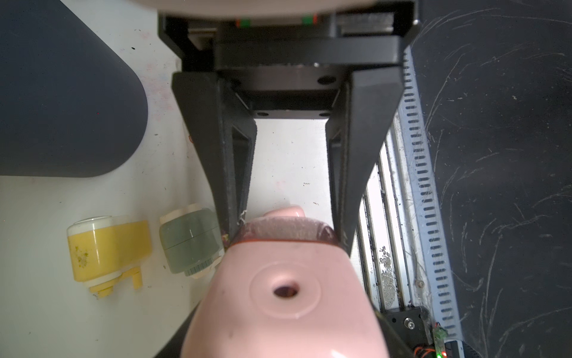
Give the 3D distance separating the surface at column 243, row 184 and the surface at column 383, row 54. Use millimeters. Roughly is fine.
85
Give the 3D distance separating the surface at column 109, row 130 and the surface at column 278, row 247. Use millimeters. Roughly is fine.
298
Give the 3D distance separating the surface at column 118, row 272 and the surface at column 223, row 142. Use millimeters. Roughly is fine.
266
From the camera's point of view, which is nearer: the surface at column 223, row 142 or the surface at column 243, row 184?
surface at column 223, row 142
